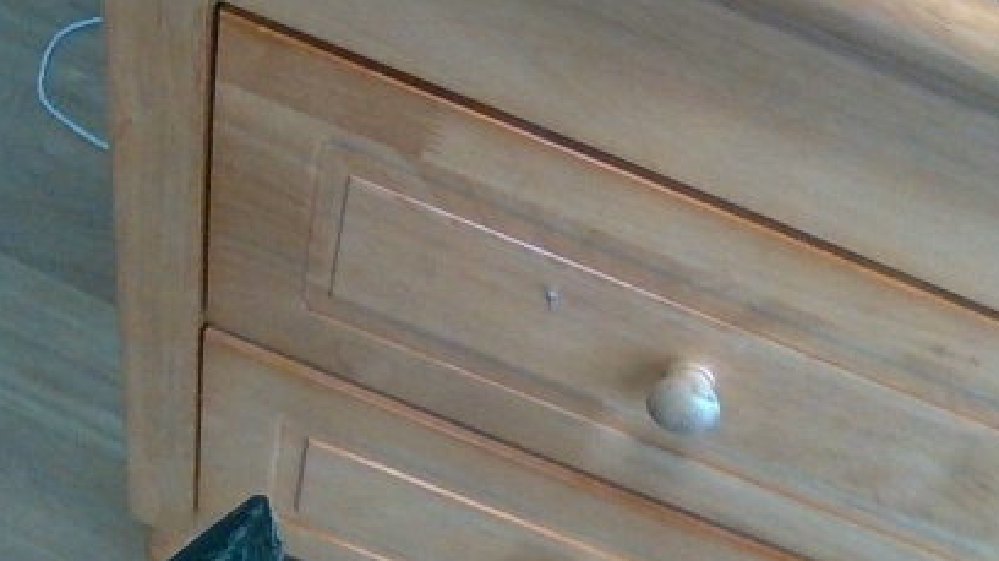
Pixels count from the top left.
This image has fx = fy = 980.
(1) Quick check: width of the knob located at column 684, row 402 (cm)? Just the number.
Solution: 2.4
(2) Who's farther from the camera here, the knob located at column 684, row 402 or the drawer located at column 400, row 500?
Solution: drawer
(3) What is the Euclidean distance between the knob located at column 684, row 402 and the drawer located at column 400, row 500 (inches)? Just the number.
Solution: 6.7
